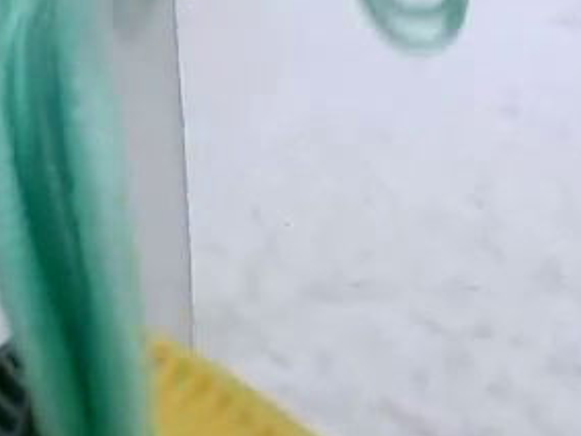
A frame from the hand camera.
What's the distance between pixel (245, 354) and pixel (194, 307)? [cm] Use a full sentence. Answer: The distance of pixel (245, 354) from pixel (194, 307) is about 3.3 cm.
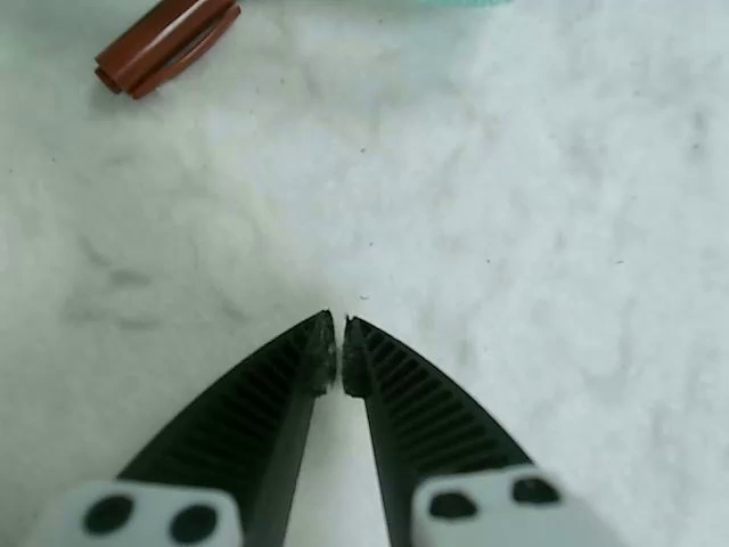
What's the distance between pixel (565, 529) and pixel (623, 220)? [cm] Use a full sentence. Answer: The distance of pixel (565, 529) from pixel (623, 220) is about 11.5 cm.
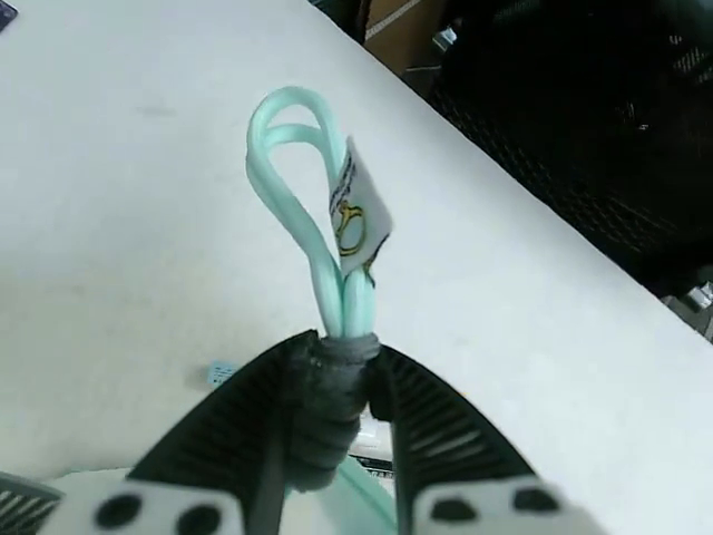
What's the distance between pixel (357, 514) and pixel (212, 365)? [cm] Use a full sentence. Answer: The distance of pixel (357, 514) from pixel (212, 365) is about 13.2 cm.
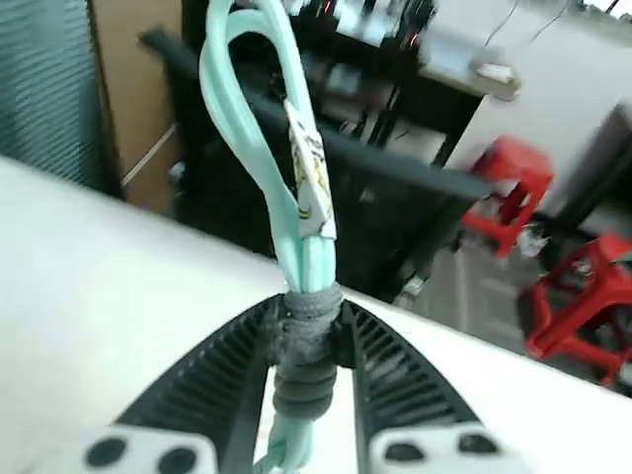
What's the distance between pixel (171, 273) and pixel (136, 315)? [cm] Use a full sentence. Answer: The distance of pixel (171, 273) from pixel (136, 315) is about 6.9 cm.
